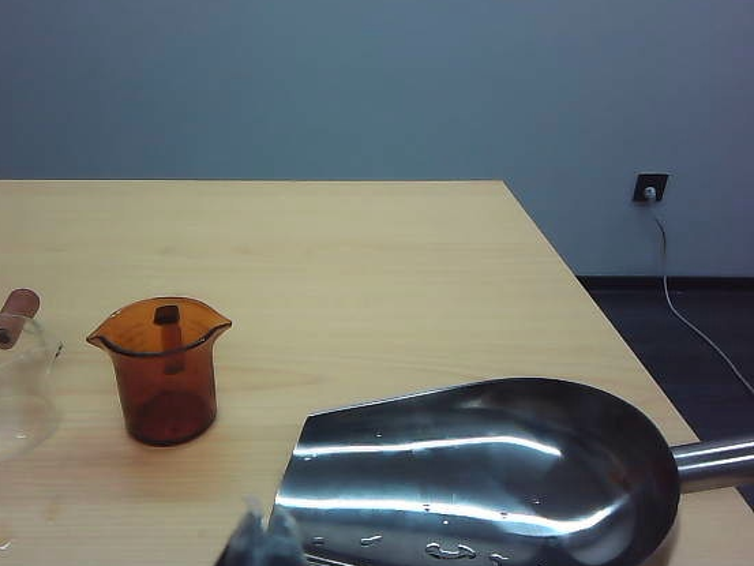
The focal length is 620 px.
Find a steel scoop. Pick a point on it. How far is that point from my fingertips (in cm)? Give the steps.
Where the fingertips would meet: pixel (267, 525), depth ≈ 9.6 cm
Steel scoop: pixel (481, 484), depth ≈ 27.8 cm
Ahead = object depth - fingertip depth = 27.8 - 9.6 = 18.2 cm
Right of the fingertips ≈ 7.9 cm
Down from the fingertips ≈ 5.3 cm
Distance = sqrt(ahead^2 + right^2 + down^2) = sqrt(18.2^2 + 7.9^2 + 5.3^2) = 20.5 cm
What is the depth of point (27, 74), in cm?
160.2
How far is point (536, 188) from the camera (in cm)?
186.3
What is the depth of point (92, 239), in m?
0.567
